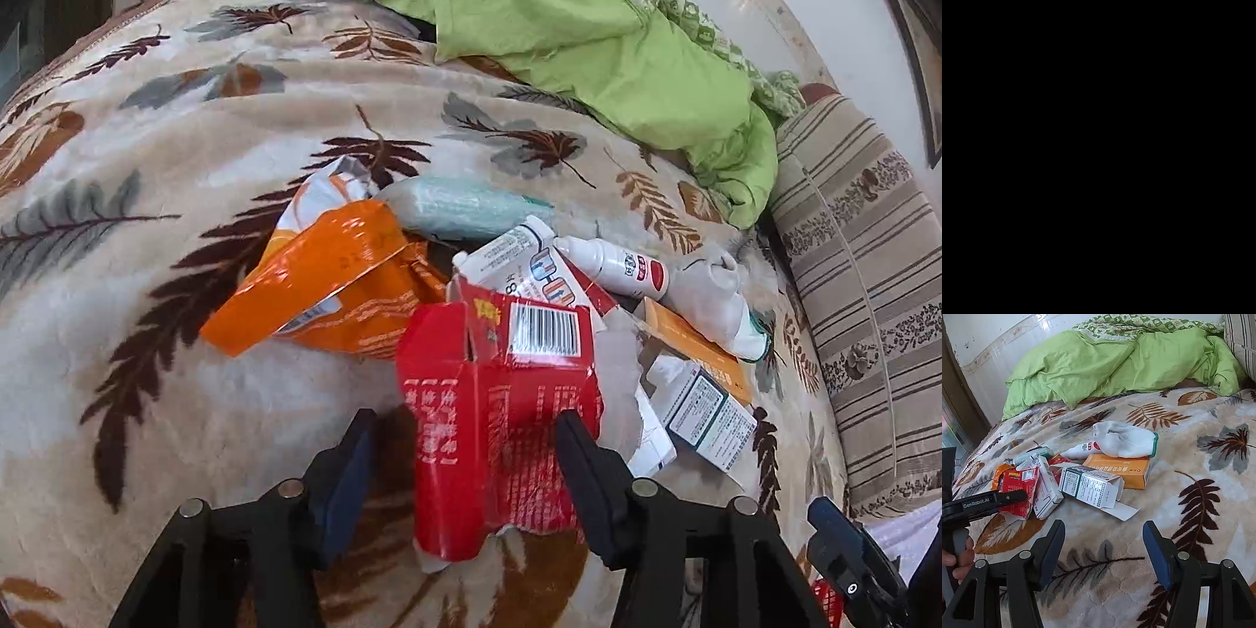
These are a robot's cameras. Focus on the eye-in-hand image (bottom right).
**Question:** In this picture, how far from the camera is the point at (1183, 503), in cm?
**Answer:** approximately 18 centimeters

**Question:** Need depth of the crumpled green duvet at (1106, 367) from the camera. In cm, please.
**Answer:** approximately 48 centimeters

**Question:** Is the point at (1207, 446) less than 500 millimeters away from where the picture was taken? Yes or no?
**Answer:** yes

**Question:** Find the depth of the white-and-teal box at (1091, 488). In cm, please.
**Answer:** approximately 20 centimeters

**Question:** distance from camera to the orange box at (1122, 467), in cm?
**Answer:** approximately 22 centimeters

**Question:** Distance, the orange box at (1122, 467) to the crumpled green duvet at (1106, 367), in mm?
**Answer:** approximately 439 millimeters

